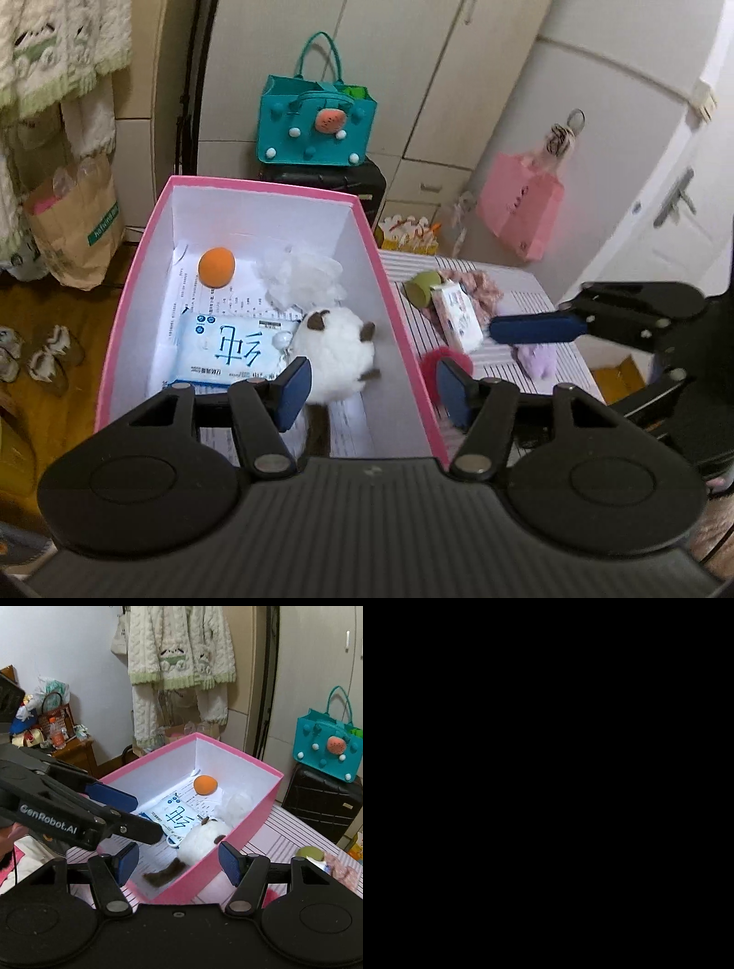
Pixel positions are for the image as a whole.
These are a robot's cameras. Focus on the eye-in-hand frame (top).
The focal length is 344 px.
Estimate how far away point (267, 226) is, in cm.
35.1
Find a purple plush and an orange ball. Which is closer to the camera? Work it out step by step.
Purple plush: at (537, 361), depth ≈ 38.7 cm
Orange ball: at (217, 268), depth ≈ 32.6 cm
Comparison: 32.6 < 38.7
Closer to the camera: orange ball
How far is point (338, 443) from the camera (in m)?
0.266
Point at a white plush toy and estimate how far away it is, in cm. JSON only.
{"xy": [338, 361], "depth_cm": 26.1}
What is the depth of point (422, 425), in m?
0.205
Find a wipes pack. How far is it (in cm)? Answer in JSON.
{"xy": [225, 352], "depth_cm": 27.5}
